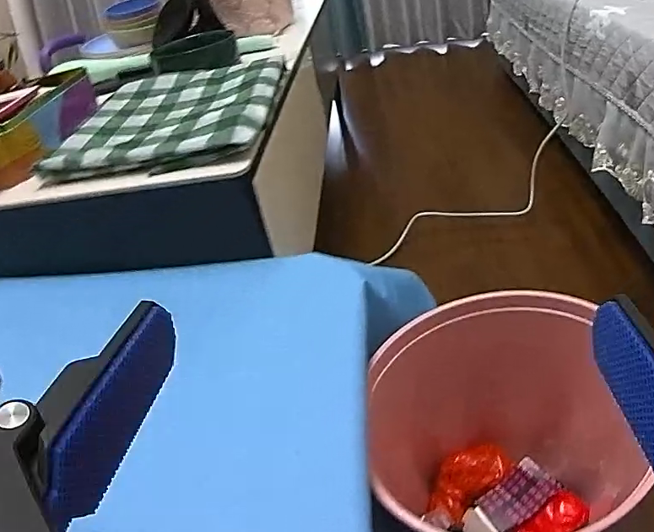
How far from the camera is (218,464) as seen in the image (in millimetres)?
338

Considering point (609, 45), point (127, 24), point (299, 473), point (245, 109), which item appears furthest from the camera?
point (127, 24)

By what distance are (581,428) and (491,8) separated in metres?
1.460

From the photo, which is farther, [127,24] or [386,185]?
[386,185]

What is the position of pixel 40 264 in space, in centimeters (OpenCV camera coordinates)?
(-34.1, 1.3, 55.1)

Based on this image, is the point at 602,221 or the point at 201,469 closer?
the point at 201,469

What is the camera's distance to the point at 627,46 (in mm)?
645

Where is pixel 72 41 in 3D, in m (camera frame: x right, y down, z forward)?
(-0.564, -0.448, 0.944)

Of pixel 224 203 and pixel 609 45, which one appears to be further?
pixel 609 45

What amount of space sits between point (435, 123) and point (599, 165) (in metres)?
0.732

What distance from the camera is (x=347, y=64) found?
2.115 m

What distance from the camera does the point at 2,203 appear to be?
0.509 m

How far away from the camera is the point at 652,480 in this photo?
27.6cm

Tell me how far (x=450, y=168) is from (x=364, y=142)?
1.045 ft

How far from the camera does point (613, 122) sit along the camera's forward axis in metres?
0.743

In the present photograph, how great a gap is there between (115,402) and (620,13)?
0.915 meters

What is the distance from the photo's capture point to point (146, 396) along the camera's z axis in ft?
0.340

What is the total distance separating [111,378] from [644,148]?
2.579 feet

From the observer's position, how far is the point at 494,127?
1.348 meters

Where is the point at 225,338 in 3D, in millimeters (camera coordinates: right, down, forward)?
(-87, 63, 439)

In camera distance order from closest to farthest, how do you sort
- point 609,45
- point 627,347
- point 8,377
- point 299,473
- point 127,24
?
point 627,347
point 299,473
point 8,377
point 609,45
point 127,24

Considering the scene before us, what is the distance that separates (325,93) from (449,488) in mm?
891

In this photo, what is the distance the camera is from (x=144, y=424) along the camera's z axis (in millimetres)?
374
